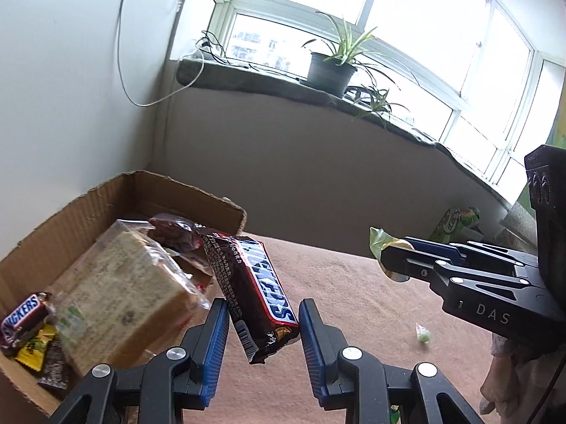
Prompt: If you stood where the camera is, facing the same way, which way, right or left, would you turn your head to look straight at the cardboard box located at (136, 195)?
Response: left

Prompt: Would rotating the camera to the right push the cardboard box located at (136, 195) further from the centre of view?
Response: yes

